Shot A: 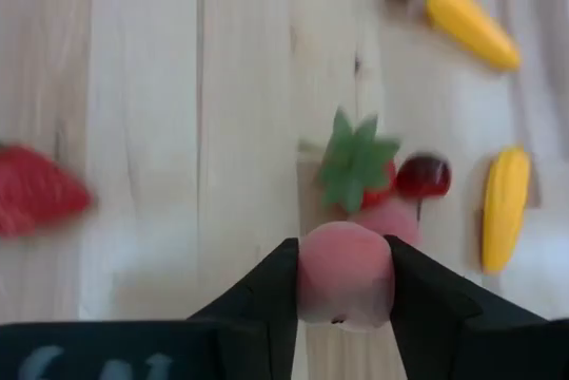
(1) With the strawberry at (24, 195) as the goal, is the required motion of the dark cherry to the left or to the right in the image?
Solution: Left.
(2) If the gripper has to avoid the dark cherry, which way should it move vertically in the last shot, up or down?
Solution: Down.
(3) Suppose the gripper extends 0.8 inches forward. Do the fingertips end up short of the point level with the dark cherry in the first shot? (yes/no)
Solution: Yes.
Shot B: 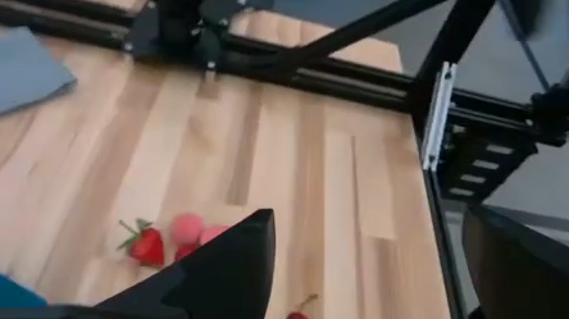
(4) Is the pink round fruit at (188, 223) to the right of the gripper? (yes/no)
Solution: No.
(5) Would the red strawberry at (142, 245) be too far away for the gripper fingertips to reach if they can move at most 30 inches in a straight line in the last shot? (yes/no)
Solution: No.
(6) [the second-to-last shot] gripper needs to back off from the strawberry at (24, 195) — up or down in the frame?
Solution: Down.
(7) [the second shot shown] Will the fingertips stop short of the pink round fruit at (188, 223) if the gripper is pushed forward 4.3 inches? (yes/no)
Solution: Yes.
